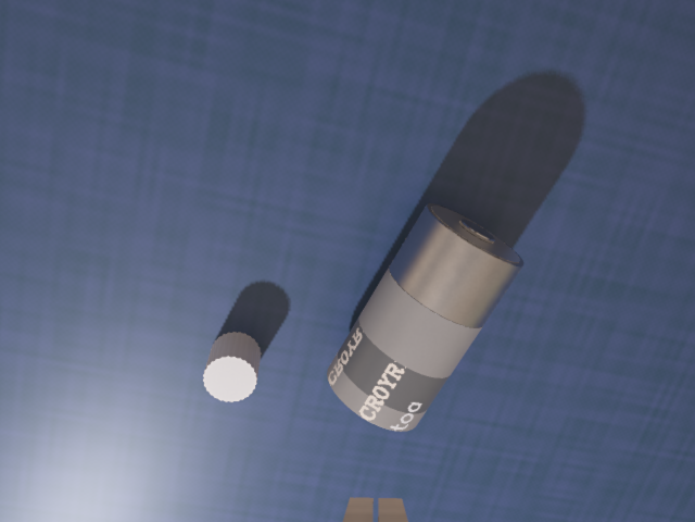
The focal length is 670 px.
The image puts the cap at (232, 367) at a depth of 8.1 inches.
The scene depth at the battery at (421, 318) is 7.2 inches.
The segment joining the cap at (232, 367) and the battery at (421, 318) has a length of 2.4 inches.
